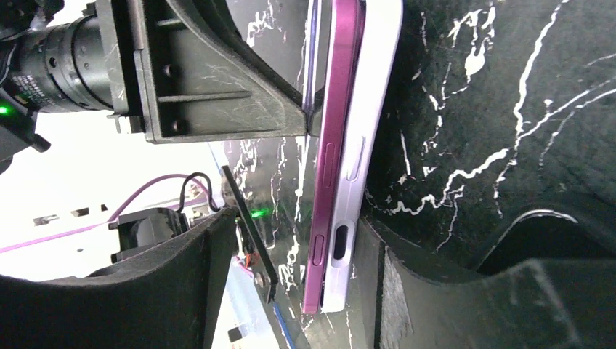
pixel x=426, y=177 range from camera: 12.3 cm
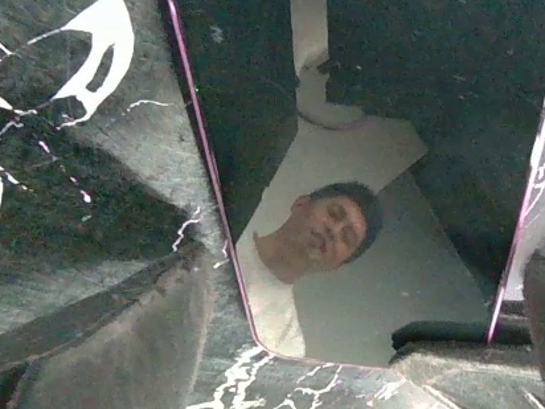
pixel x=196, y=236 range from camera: 15.5 cm
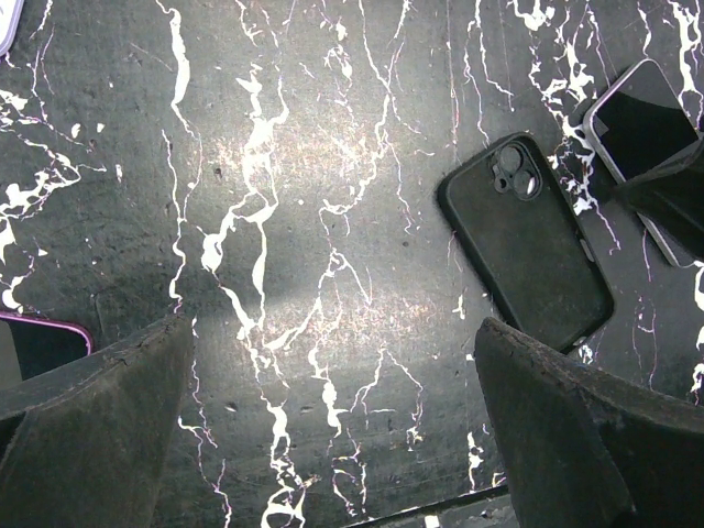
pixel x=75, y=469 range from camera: 8.2 cm
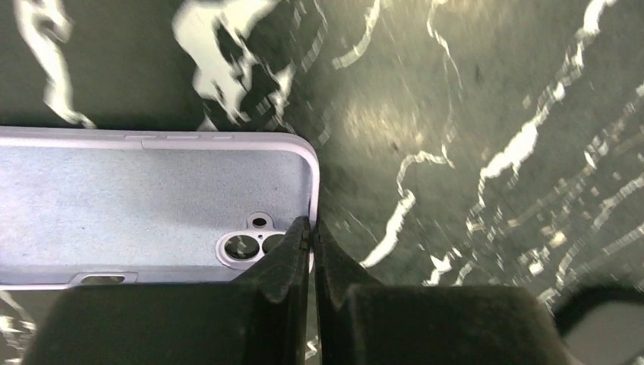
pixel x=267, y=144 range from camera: 12.1 cm
